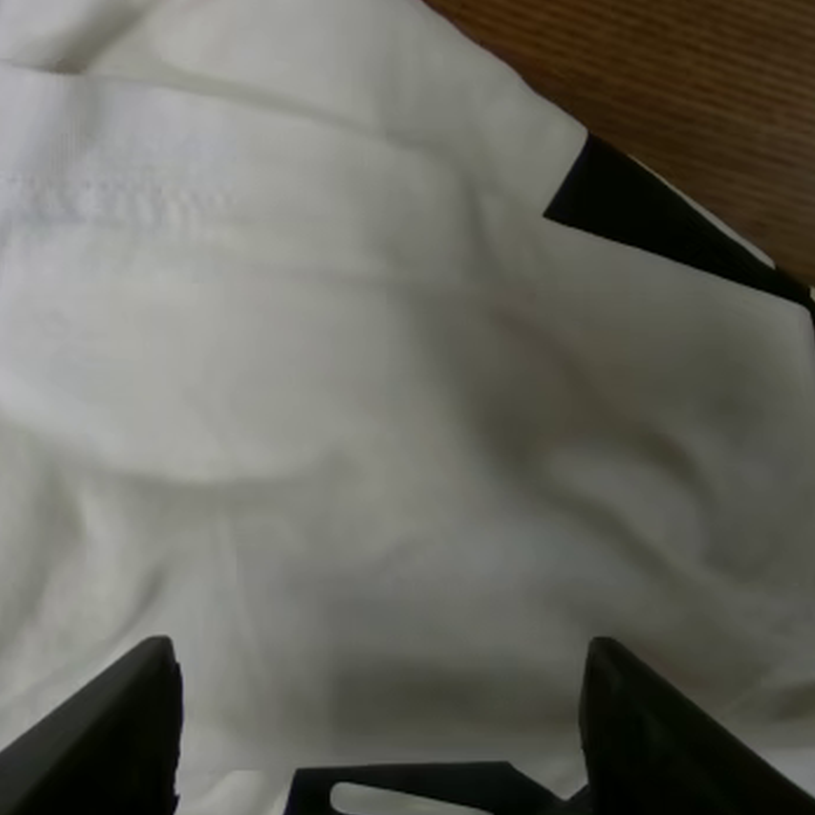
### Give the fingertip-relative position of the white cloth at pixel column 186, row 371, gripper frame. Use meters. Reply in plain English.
0.037 m left, 0.015 m up and 0.060 m forward in the gripper frame.

